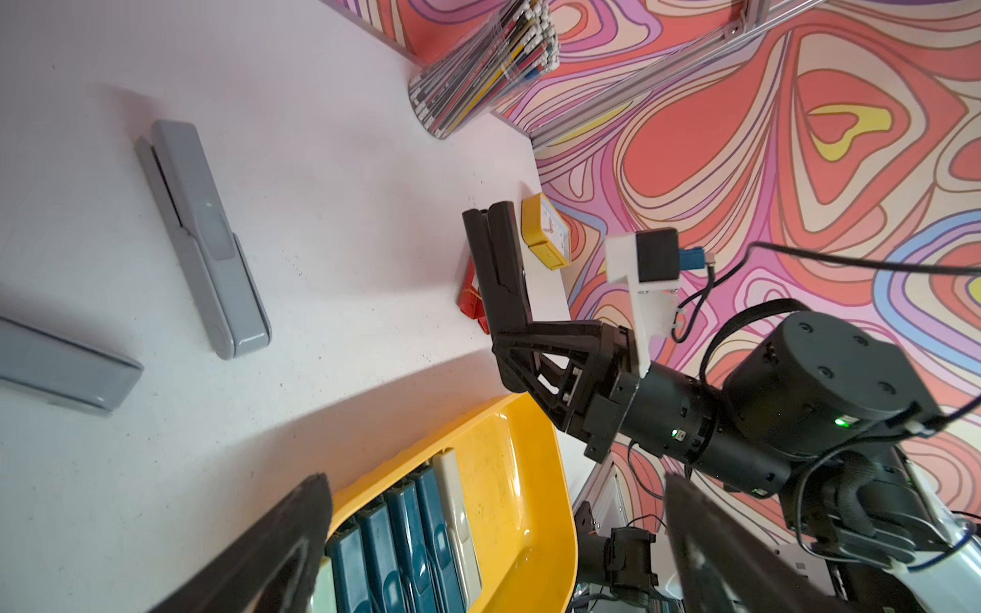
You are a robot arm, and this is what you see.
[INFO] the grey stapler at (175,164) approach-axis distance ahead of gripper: 159 millimeters
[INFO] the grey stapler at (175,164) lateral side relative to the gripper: Left
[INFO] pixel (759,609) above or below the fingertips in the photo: Below
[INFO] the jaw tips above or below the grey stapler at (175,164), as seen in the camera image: Below
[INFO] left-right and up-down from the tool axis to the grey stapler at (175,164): Left by 193 millimeters / up by 63 millimeters
